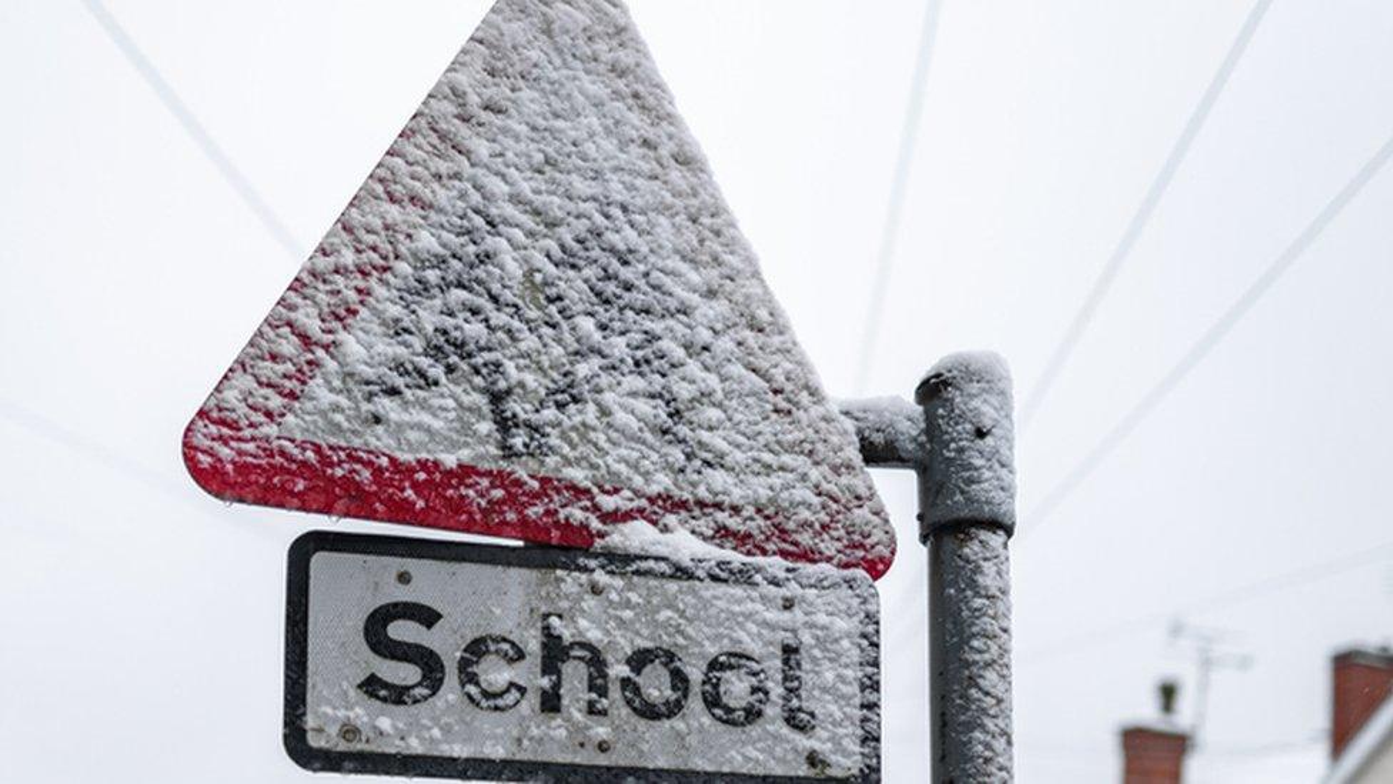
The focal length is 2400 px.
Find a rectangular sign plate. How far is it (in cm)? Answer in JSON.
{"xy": [575, 664], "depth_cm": 214.7}
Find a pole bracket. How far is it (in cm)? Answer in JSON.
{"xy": [948, 441], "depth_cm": 239.1}
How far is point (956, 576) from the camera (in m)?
2.339
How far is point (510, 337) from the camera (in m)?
2.180
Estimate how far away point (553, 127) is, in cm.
226.5
